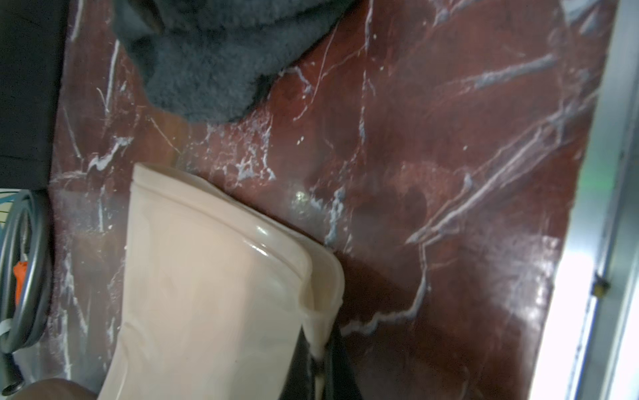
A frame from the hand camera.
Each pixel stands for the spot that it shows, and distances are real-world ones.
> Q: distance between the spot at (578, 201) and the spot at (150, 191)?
242 mm
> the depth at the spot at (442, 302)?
90 mm
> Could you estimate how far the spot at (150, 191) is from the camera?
177 mm
